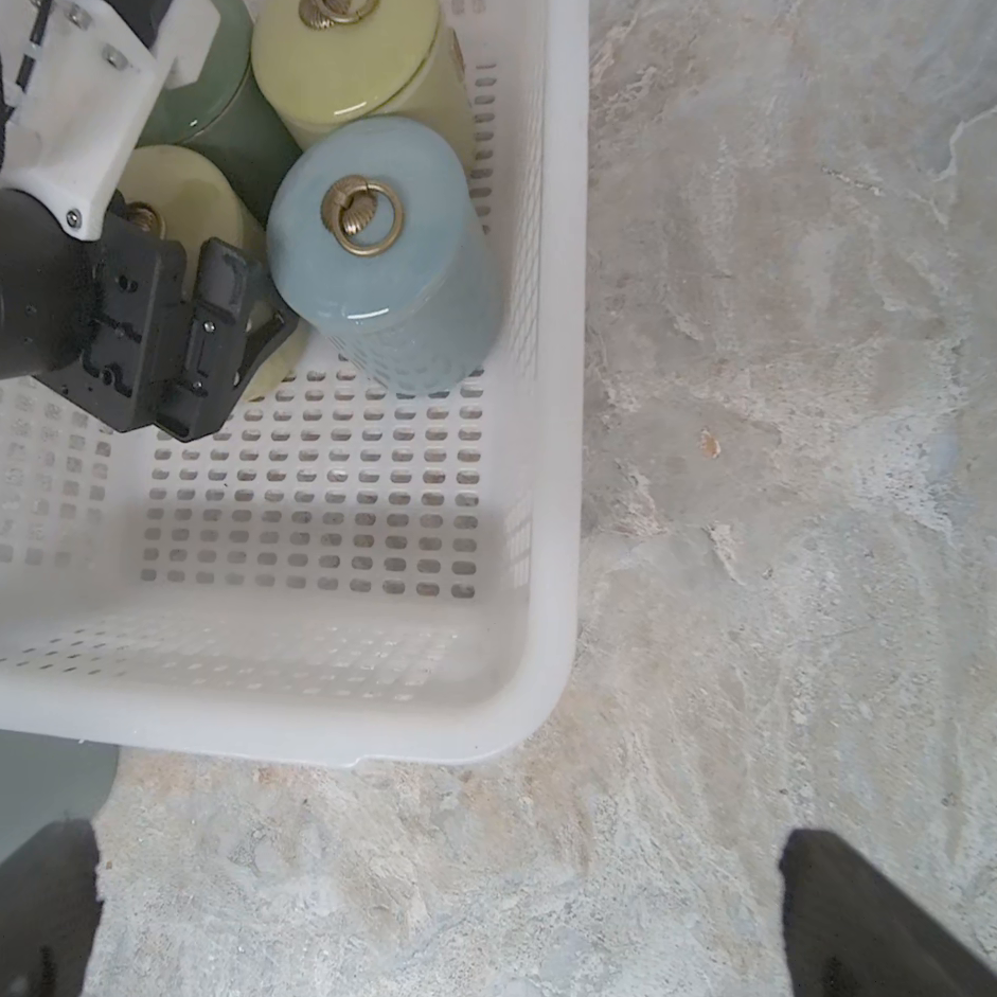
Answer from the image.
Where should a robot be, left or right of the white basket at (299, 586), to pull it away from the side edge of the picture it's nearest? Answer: right
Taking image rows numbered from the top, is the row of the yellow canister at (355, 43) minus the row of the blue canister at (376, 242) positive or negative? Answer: negative
